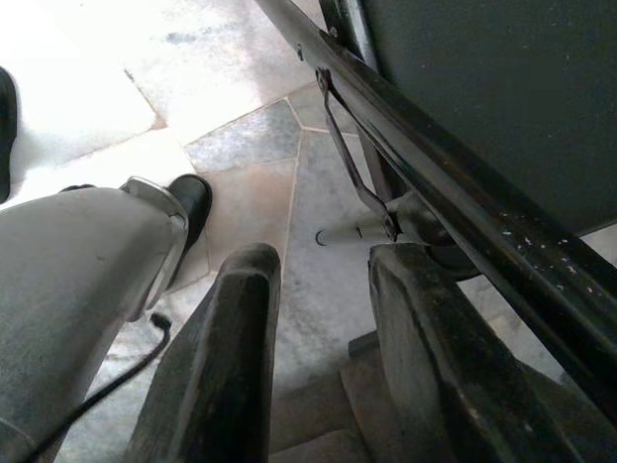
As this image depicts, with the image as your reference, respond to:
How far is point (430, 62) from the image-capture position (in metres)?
0.23

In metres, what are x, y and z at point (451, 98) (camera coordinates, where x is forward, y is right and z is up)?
(0.232, 0.083, 0.077)

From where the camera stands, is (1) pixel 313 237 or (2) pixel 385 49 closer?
(2) pixel 385 49

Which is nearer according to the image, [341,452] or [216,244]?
[341,452]

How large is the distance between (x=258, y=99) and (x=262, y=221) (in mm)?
192

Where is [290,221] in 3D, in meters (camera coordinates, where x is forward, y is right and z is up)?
(0.662, -0.030, 0.016)

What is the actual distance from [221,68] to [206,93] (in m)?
0.04

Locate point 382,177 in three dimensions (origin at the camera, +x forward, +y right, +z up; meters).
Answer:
(0.221, 0.041, 0.030)

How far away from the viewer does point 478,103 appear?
9.23 inches

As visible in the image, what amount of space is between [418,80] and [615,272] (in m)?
0.16

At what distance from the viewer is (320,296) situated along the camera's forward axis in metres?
0.70

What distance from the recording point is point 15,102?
57.2 cm

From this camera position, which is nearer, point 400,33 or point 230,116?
point 400,33

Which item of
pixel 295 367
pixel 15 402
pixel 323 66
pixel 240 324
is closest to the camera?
pixel 240 324

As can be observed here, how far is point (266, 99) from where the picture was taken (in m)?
0.62

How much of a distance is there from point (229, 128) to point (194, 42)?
5.22 inches

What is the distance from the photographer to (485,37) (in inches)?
8.95

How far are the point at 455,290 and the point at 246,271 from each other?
40mm

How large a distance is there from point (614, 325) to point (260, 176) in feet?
1.91

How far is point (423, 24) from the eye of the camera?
22.2cm

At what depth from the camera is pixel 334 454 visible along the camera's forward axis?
466mm

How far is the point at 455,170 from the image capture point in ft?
0.42

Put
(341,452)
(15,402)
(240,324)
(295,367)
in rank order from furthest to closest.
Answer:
(295,367)
(341,452)
(15,402)
(240,324)
